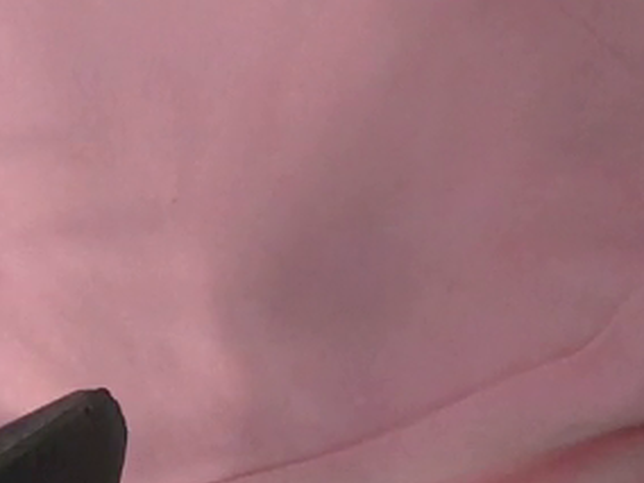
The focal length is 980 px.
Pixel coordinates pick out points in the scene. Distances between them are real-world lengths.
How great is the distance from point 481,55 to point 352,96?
2.2 centimetres

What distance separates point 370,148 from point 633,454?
6.5 cm

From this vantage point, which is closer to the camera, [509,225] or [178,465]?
[509,225]

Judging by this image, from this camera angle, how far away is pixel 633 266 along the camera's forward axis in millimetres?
144

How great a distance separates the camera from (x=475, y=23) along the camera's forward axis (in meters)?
0.153

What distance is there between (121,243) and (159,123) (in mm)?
23

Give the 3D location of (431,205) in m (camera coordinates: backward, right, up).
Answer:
(-0.155, 0.018, 0.006)

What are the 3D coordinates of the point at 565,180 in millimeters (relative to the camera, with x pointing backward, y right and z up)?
(-147, 38, 9)

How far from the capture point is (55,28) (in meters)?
0.185

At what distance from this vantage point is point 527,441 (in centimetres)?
15.5

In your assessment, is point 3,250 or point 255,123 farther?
point 3,250

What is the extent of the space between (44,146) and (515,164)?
89 millimetres

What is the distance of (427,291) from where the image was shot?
157mm

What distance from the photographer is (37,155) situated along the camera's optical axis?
0.188m

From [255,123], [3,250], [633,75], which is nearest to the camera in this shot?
[633,75]

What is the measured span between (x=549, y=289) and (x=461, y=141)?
2.7 cm

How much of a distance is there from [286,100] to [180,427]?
0.063 m

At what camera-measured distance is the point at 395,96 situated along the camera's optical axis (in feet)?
0.517

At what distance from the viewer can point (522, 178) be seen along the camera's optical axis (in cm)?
14.9

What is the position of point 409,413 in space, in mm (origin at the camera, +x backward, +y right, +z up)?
(-162, 15, -29)

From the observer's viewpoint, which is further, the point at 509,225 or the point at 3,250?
the point at 3,250

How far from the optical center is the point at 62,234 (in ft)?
0.615

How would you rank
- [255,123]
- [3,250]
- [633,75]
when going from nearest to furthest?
[633,75] < [255,123] < [3,250]
